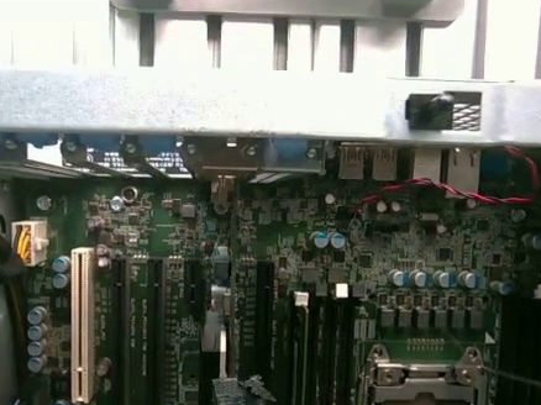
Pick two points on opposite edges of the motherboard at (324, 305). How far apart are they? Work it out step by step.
Actual size: about 27.2 cm
Opposite edges: (29, 297), (500, 311)
Size in the image = sqrt((500 - 29)^2 + (311 - 297)^2) = 471 px
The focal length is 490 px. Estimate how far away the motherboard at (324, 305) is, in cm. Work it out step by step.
Distance from the camera = focal length * actual size / size in the image = 490 * 27.2 / 471 = 28.3 cm
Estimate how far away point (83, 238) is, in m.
0.275
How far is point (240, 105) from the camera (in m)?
0.123
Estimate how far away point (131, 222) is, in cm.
27.5
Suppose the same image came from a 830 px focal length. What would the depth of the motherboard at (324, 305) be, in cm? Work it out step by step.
Distance from the camera = focal length * actual size / size in the image = 830 * 27.2 / 471 = 47.9 cm
